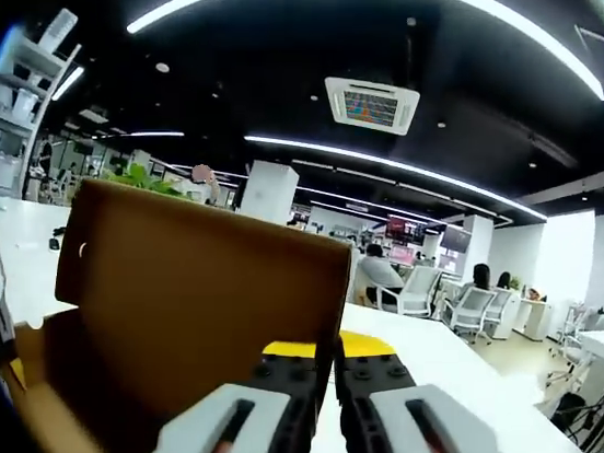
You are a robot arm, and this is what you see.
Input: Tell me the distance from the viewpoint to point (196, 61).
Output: 2.09 m
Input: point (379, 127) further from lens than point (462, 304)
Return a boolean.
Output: true
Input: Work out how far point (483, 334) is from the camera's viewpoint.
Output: 2.51 m
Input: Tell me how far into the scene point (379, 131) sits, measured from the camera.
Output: 2.98 m
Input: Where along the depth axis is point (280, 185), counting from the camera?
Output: 4.85 m
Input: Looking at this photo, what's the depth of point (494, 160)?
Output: 2.48 m
